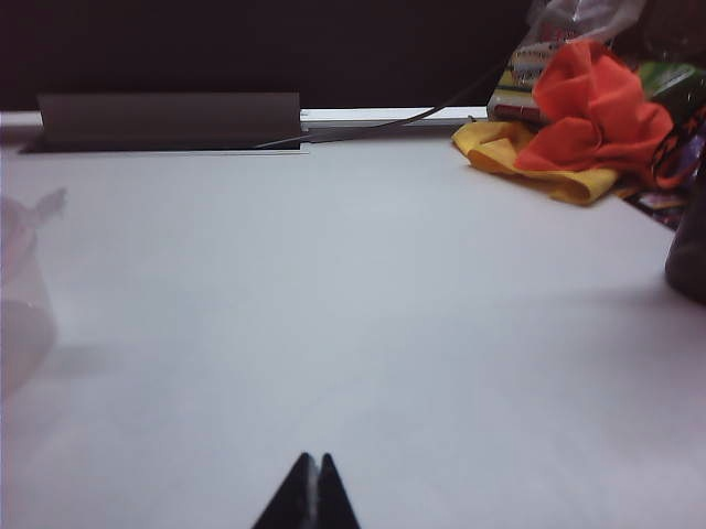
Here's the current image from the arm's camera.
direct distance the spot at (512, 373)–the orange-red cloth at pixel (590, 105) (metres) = 0.40
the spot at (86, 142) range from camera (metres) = 0.70
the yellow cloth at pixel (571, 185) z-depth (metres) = 0.55
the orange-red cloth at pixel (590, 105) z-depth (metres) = 0.58
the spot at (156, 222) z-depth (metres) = 0.49
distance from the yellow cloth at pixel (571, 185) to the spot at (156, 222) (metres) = 0.44
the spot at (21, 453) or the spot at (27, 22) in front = spot at (21, 453)
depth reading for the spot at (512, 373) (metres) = 0.32
